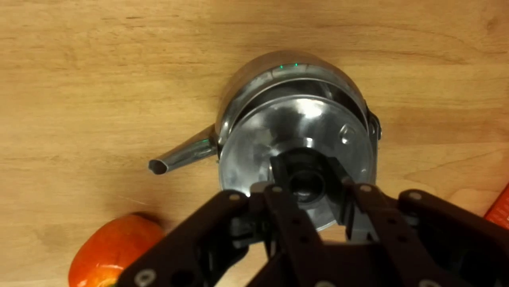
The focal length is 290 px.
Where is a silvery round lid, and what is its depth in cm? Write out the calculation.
Position in the image: (299, 120)
Edges: (221, 150), (367, 134)
Size in the image = √((367 − 221)² + (150 − 134)²) = 147 px
Real size ≈ 8.5 cm
Distance from the camera = focal length × real size / size in the image = 290 × 8.5 / 147 = 16.8 cm
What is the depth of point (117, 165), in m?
0.274
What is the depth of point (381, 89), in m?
0.260
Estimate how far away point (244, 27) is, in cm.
23.0
